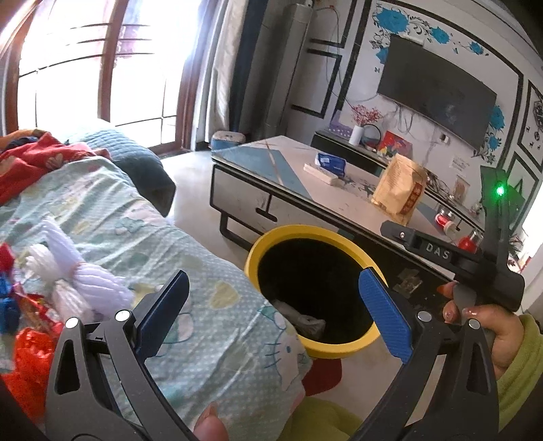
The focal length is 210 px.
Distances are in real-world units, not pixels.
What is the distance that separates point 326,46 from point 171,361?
2626mm

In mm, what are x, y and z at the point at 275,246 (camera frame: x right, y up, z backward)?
(8, -56, -389)

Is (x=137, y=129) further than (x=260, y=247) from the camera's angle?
Yes

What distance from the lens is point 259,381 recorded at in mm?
143

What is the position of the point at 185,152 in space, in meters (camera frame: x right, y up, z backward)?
(-0.851, 0.636, -1.884)

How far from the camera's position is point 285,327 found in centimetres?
20.0

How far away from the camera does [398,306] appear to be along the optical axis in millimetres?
72

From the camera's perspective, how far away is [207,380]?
12.8 cm

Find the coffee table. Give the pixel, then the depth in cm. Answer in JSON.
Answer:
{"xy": [305, 183], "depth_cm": 82.2}

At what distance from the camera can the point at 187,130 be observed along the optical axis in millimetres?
1816

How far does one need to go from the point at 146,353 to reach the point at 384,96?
229.0 centimetres

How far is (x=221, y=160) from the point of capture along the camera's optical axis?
2.773ft

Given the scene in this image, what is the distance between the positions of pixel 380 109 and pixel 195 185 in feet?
6.216

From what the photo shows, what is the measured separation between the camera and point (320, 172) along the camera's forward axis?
880 millimetres

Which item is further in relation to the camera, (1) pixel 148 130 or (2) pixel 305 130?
(2) pixel 305 130

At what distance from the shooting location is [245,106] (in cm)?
194.7

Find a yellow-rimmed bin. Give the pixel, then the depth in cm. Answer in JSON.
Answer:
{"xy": [307, 232], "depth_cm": 42.4}

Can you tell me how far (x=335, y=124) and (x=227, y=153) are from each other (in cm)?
156.1

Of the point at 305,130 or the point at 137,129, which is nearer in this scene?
the point at 137,129
